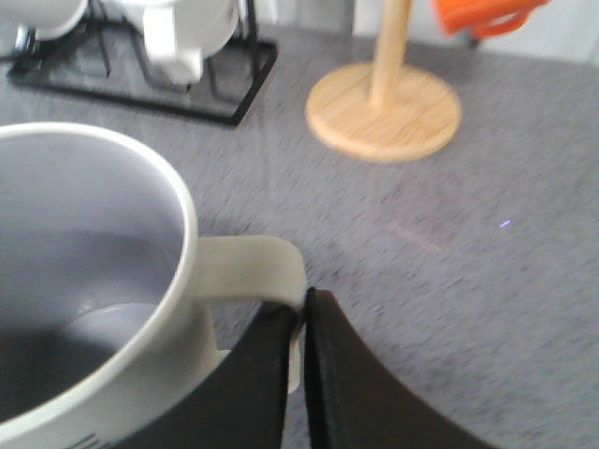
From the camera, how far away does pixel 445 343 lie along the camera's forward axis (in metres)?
0.270

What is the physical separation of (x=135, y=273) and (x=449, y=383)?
0.183m

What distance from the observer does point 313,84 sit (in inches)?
17.78

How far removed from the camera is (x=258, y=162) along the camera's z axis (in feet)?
1.235

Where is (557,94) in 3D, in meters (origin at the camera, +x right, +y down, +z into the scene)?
(0.244, -0.112, 0.436)

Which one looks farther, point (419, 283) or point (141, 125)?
point (141, 125)

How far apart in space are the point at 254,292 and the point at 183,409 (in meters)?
0.041

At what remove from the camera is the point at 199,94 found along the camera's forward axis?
432 mm

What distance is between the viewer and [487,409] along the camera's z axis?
245mm

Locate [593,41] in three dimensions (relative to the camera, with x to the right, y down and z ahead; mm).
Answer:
(293, -170, 457)

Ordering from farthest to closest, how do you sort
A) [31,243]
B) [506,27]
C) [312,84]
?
[312,84]
[506,27]
[31,243]

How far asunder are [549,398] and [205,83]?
0.372 metres

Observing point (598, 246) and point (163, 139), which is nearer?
point (598, 246)

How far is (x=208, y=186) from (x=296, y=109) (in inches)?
4.77

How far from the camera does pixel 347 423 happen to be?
0.061 metres

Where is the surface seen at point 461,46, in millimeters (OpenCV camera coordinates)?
(178, -180, 499)

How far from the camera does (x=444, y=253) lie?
31.3cm

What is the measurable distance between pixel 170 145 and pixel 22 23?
15.8 cm

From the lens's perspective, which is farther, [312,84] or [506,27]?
[312,84]

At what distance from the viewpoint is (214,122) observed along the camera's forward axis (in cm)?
41.0

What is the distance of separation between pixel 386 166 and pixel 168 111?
0.202m

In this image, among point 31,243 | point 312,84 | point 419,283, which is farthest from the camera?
point 312,84

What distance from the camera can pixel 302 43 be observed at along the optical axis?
50.6 centimetres
